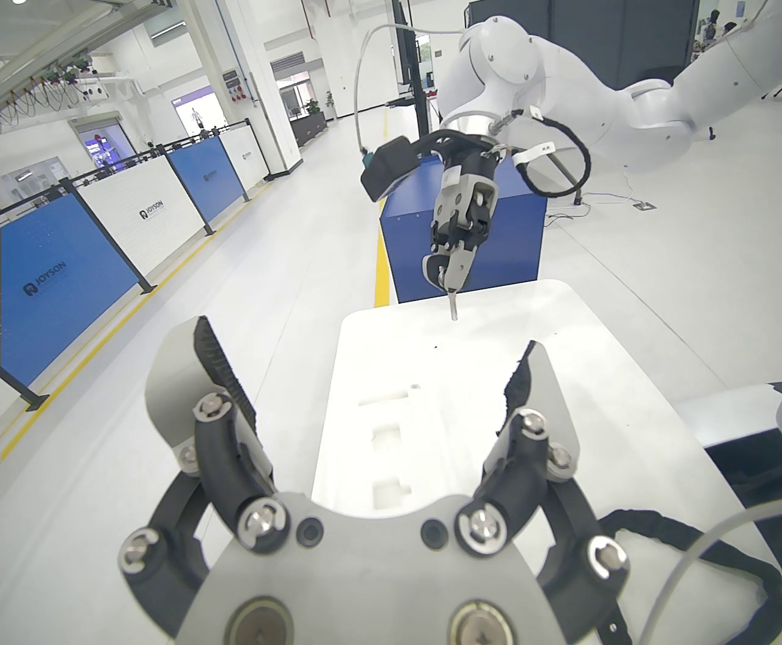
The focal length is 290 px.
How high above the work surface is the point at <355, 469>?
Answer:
roughly 29 mm
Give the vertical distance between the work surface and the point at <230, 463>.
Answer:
roughly 411 mm
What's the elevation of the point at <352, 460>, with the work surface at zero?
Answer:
roughly 28 mm
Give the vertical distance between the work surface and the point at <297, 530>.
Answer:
roughly 410 mm
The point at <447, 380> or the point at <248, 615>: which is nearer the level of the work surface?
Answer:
the point at <447, 380>
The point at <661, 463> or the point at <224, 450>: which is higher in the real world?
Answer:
the point at <224, 450>
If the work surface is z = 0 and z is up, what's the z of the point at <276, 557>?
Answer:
roughly 411 mm
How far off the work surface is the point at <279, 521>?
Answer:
roughly 413 mm
